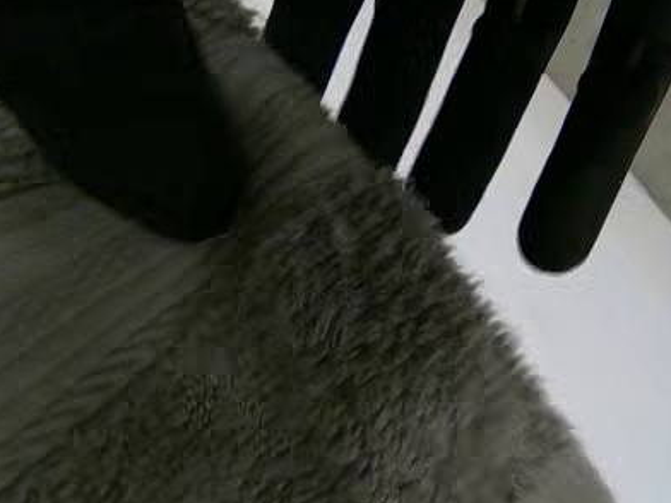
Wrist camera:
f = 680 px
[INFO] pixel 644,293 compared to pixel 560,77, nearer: pixel 644,293
